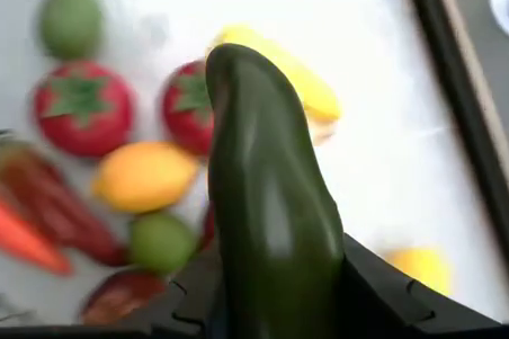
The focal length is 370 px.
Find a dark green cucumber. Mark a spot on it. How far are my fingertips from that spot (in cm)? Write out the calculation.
Where the fingertips would meet: at (280, 251), depth ≈ 10.9 cm
Dark green cucumber: at (279, 230), depth ≈ 8.1 cm
Forward = object depth − fingertip depth = 8.1 − 10.9 = -2.8 cm
Right of the fingertips ≈ -0.3 cm
Down from the fingertips ≈ -0.9 cm
Straight-line distance = √(forward² + right² + down²) = √((-2.8)² + (-0.3)² + (-0.9)²) = 3.0 cm
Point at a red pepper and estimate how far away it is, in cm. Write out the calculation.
Location: (29, 176)
Edge pixels: (32, 221), (70, 189)
Size in pixels = √((70 − 32)² + (221 − 189)²) = 50 px
Actual size ≈ 3.8 cm
Distance from the camera = focal length × actual size / size in pixels = 370 × 3.8 / 50 = 28.1 cm
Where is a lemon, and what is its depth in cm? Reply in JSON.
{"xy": [419, 261], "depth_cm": 29.2}
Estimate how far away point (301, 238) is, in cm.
8.3
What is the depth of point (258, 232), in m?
0.081
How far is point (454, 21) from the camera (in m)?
0.346
